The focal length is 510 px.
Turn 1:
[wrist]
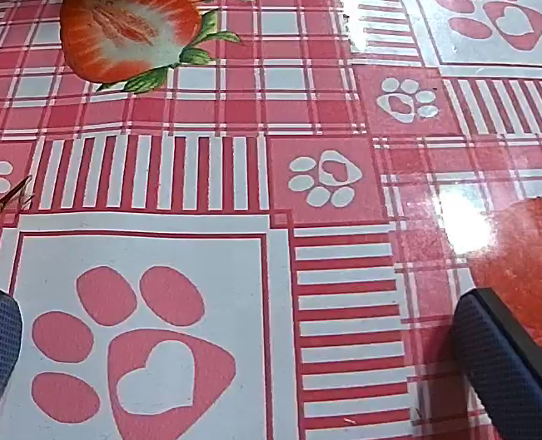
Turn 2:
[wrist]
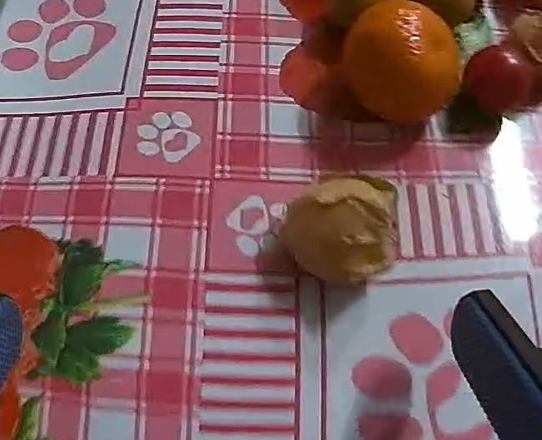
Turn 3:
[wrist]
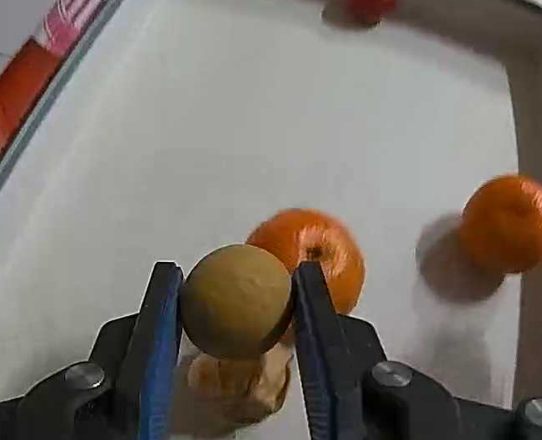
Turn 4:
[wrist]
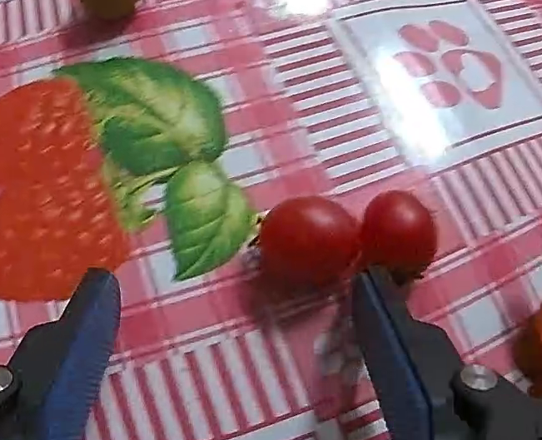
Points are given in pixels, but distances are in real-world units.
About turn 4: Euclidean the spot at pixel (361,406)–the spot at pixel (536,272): 7 cm
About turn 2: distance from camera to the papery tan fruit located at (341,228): 12 cm
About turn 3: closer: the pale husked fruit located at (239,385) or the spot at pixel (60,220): The pale husked fruit located at (239,385)
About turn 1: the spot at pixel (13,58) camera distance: 15 cm
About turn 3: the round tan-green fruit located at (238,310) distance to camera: 11 cm
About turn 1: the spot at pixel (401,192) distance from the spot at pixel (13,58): 13 cm
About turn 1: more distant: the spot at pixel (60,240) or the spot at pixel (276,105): The spot at pixel (276,105)
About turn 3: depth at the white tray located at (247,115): 21 cm
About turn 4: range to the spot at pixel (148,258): 13 cm
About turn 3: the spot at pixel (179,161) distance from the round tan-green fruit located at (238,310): 10 cm
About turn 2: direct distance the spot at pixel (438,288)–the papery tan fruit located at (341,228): 4 cm
